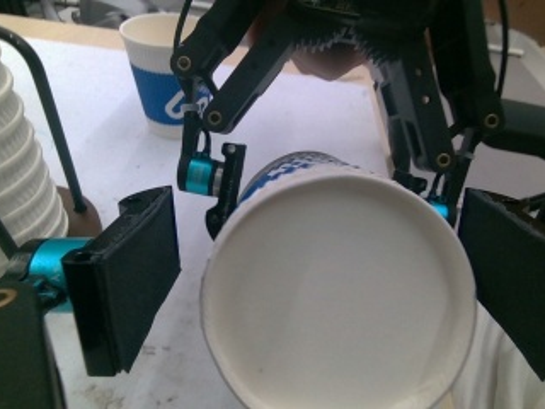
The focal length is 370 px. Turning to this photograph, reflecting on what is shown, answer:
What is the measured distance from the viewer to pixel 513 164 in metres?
1.460

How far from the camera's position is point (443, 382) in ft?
0.257

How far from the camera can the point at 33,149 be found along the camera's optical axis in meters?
0.203

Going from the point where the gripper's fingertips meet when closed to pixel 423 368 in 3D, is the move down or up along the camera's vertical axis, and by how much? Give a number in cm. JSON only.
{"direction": "down", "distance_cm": 2.9}

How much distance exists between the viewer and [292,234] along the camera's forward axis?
78 millimetres

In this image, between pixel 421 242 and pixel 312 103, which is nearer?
pixel 421 242

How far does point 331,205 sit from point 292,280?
0.059ft

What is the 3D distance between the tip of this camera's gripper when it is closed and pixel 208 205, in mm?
192

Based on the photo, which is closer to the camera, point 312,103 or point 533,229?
point 533,229

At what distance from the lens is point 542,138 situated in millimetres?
346

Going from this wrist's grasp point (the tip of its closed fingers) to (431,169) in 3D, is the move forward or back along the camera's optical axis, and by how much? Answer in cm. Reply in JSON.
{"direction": "forward", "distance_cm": 2.5}

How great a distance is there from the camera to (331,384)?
0.080 meters

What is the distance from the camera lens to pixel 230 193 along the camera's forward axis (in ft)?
0.474

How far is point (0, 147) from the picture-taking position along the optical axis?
17.9 cm

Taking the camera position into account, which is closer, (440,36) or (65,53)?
(440,36)

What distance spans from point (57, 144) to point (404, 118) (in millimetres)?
199

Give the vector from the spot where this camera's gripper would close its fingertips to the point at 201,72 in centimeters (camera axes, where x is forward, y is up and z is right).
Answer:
(2.2, 5.5, -3.8)

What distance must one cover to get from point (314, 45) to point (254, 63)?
0.075 feet

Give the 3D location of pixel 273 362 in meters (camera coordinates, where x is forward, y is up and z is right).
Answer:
(0.079, -0.034, 0.000)

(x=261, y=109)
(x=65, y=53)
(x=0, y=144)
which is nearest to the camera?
(x=0, y=144)

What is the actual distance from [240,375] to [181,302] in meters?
0.161

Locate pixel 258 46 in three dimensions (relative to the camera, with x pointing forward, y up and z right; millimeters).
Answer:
(132, 56, -5)

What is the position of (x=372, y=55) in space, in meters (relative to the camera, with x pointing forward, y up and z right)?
(0.134, 0.055, 0.036)

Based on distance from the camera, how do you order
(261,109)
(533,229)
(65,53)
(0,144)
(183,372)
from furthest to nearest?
(65,53), (261,109), (183,372), (0,144), (533,229)

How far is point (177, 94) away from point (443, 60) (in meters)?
0.235

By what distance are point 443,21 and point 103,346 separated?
14.3cm

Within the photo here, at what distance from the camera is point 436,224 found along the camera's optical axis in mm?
78
